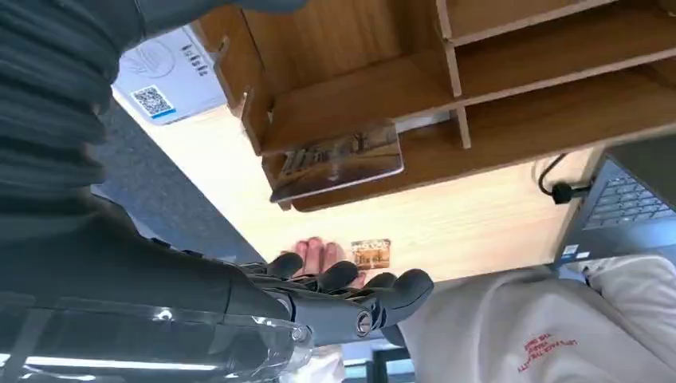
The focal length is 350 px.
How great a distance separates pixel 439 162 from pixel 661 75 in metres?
0.111

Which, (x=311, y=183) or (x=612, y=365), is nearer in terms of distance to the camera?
(x=311, y=183)

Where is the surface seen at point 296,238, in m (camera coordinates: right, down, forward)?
(-0.058, 0.062, 0.474)

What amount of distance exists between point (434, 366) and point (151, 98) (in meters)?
0.647

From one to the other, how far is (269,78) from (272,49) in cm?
1.7

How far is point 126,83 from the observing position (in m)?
0.246

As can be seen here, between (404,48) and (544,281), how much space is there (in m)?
0.640

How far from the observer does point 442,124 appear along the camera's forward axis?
19.3 cm

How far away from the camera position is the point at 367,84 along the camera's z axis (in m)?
0.194

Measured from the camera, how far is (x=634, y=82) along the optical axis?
6.57 inches

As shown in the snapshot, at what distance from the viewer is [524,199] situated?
1.385ft

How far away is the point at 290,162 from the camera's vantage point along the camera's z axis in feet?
0.545

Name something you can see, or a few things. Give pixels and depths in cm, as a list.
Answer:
- QR code (154, 100): 25.9 cm
- brownish card (335, 159): 15.3 cm
- tray (510, 88): 15.0 cm

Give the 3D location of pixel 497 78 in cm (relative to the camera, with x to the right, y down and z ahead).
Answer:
(7.2, -5.3, 15.7)

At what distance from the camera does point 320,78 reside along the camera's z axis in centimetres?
21.2

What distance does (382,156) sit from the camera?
0.141 metres

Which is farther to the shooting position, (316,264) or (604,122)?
(316,264)

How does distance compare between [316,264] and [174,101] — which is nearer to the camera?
[174,101]
